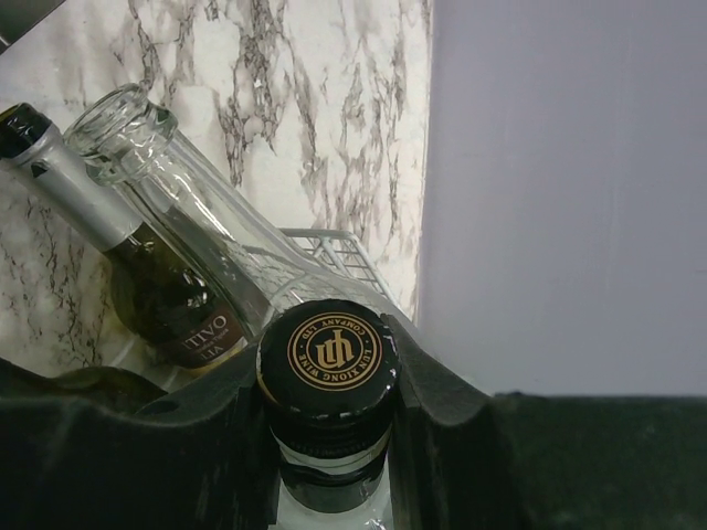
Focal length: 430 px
[request] Sweeping a sheet leftward across the whole view, which ends up covered first: the wine bottle at (116, 389) or the gold emblem?
[reply] The gold emblem
[request] For someone facing the camera, would it be right to tell them the wine bottle at (116, 389) is on their left compared to the gold emblem?
[reply] No
[request] Suppose we store range-from-camera for the wine bottle at (116, 389) and the gold emblem. Which gets the minimum of the two ranges, the gold emblem or the wine bottle at (116, 389)?
[reply] The gold emblem
